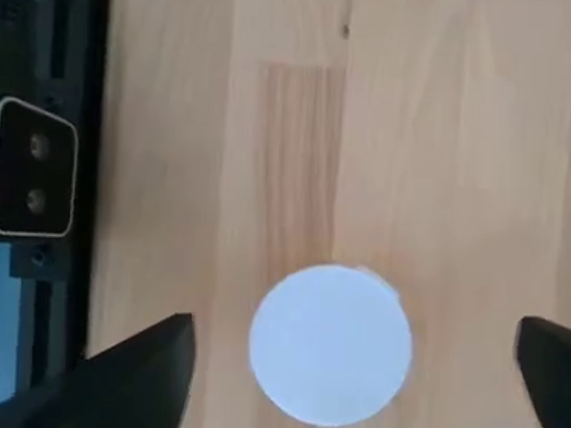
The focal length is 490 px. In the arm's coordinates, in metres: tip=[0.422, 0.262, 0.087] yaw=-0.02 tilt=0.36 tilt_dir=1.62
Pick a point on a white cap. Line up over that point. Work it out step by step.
White cap: pixel (332, 346)
Spot straight below the gripper: (352, 319)
Gap right in the picture ≈ -0.005 m
Gap up in the picture ≈ -0.007 m
Picture right, in the arm's axes = (cos(yaw), sin(yaw)) = (cos(-0.02), sin(-0.02)) = (1.000, -0.020)
Picture up, in the arm's axes = (-sin(yaw), cos(yaw)) = (0.020, 1.000)
Move = gap right × picture right + gap up × picture up = -0.005 × (1.000, -0.020) + (-0.007) × (0.020, 1.000) = (-0.005, -0.007) m
Goal = tip + move = (0.422, 0.262) + (-0.005, -0.007) = (0.417, 0.255) m
Distance to move = √((-0.005)² + (-0.007)²) = 0.009 m
Lined up to begin with (within 0.02 m)? 0.009 < 0.02, so yes
